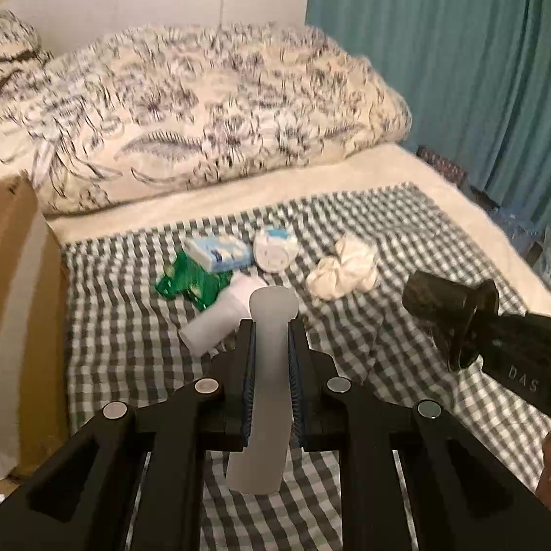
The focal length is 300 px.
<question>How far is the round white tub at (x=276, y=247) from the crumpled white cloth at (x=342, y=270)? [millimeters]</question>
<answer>The distance from the round white tub at (x=276, y=247) to the crumpled white cloth at (x=342, y=270) is 78 millimeters.</answer>
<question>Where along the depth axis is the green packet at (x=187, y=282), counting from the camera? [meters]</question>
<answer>In camera coordinates, the green packet at (x=187, y=282) has a depth of 0.305 meters.</answer>
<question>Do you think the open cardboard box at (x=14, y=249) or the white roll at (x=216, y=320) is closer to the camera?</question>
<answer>Of the open cardboard box at (x=14, y=249) and the white roll at (x=216, y=320), the one in front from the camera's view is the open cardboard box.</answer>
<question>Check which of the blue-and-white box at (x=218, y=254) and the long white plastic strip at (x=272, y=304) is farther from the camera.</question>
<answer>When the blue-and-white box at (x=218, y=254) and the long white plastic strip at (x=272, y=304) are compared by camera distance, the farther is the blue-and-white box.</answer>
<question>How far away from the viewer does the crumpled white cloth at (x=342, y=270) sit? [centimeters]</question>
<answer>From the lens, the crumpled white cloth at (x=342, y=270) is about 32.4 centimeters away.</answer>
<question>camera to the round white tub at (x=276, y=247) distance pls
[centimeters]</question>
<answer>The round white tub at (x=276, y=247) sits 33.3 centimeters from the camera.</answer>
